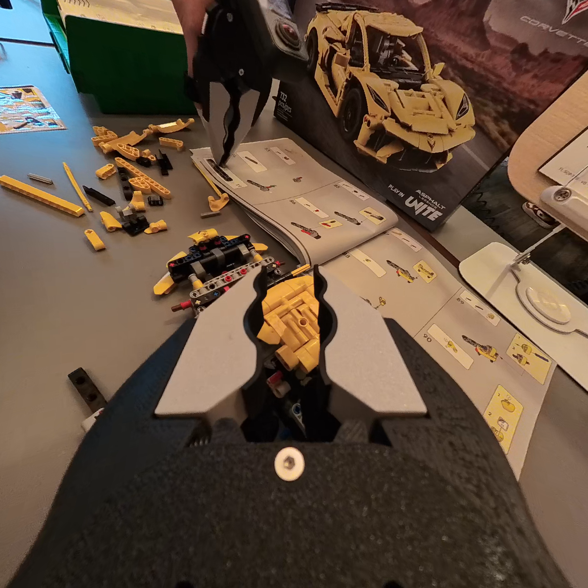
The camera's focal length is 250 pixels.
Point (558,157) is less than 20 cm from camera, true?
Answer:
no
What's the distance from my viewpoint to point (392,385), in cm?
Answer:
approximately 6.9 cm
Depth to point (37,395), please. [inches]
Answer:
approximately 6.4 in
